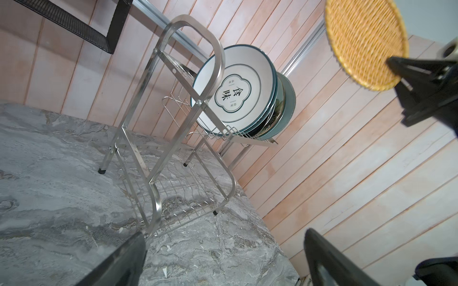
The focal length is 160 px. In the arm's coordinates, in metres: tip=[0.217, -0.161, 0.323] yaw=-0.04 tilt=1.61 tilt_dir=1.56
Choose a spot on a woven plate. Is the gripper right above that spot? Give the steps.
Woven plate: at (364, 42)
Where the gripper would land: below the picture
Offset right in the picture: about 0.114 m
Offset up in the picture: about 0.235 m
Picture right, in the arm's axes = (cos(yaw), sin(yaw)) = (cos(-0.04), sin(-0.04)) = (0.999, -0.040)
Picture up, in the arm's axes = (-sin(yaw), cos(yaw)) = (0.040, 0.999)
Move = offset right * picture right + offset up * picture up = 0.114 * (0.999, -0.040) + 0.235 * (0.040, 0.999) = (0.123, 0.230) m
New position = tip + move = (0.217, -0.161) + (0.123, 0.230) = (0.340, 0.069) m
Length of the move = sqrt(0.123^2 + 0.230^2) = 0.261 m
Lined up (within 0.02 m)? 0.261 >= 0.02, so no
